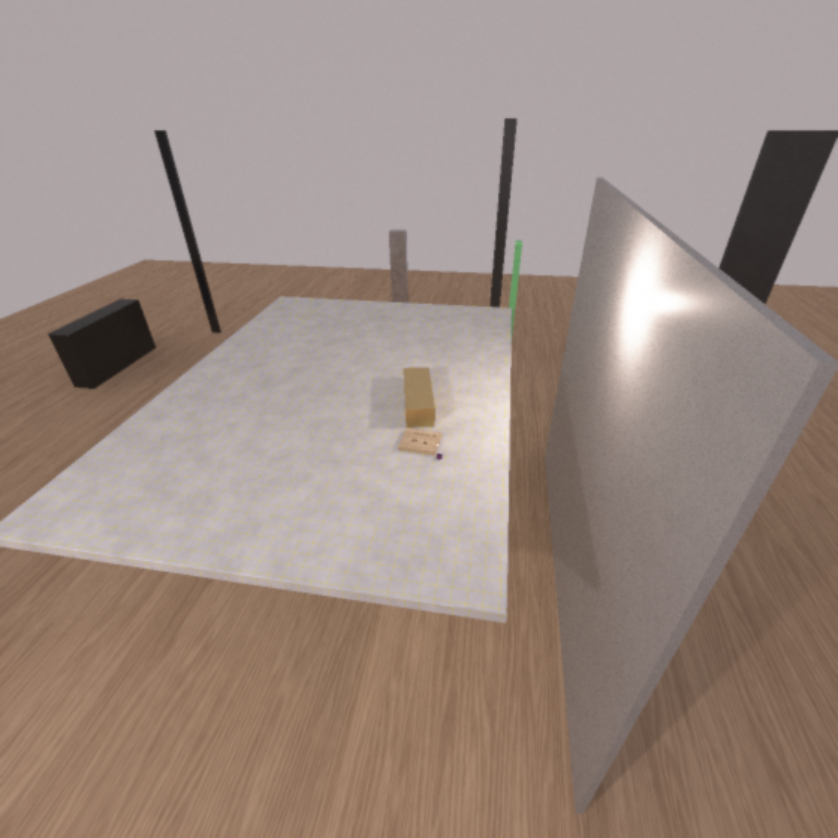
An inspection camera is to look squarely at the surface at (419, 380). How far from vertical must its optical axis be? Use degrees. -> 0 deg
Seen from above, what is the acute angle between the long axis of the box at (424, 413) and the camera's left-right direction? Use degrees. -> 87 deg
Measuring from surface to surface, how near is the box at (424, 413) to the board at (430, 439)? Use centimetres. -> 1.7cm
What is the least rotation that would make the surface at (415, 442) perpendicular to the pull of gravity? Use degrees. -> 1 deg
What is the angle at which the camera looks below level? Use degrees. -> 34 deg
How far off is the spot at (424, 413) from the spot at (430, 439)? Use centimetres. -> 8.3cm
